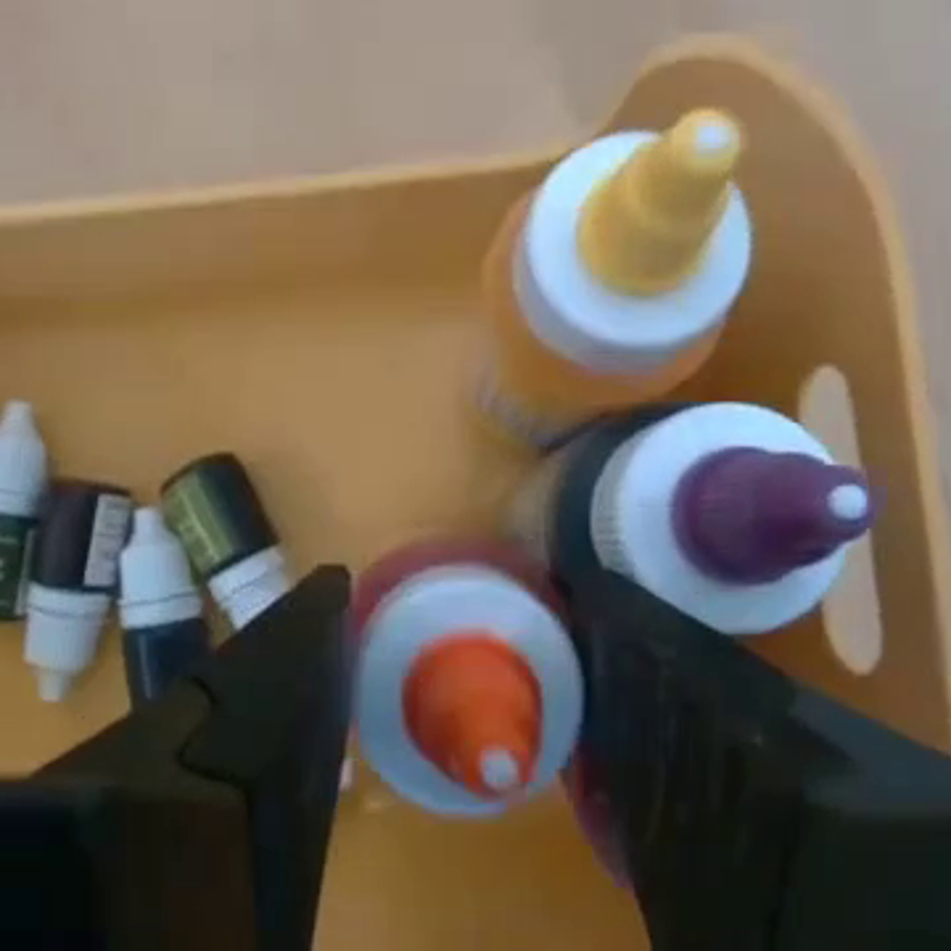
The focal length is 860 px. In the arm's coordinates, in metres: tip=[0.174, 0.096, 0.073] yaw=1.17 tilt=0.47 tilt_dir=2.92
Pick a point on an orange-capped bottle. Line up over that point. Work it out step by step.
Orange-capped bottle: pixel (455, 693)
Spot straight below the gripper: (461, 622)
Error right in the picture ≈ 0.000 m
Error up in the picture ≈ -0.004 m
Picture right, in the arm's axes = (cos(yaw), sin(yaw)) = (cos(1.17), sin(1.17)) = (0.390, 0.921)
Picture up, in the arm's axes = (-sin(yaw), cos(yaw)) = (-0.921, 0.390)
Move = error right × picture right + error up × picture up = 0.000 × (0.390, 0.921) + (-0.004) × (-0.921, 0.390) = (0.004, -0.002) m
Goal = tip + move = (0.174, 0.096) + (0.004, -0.002) = (0.178, 0.094) m
Length of the move = √(0.004² + (-0.002)²) = 0.004 m
Already lined up (within 0.02 m)? 0.004 < 0.02, so yes
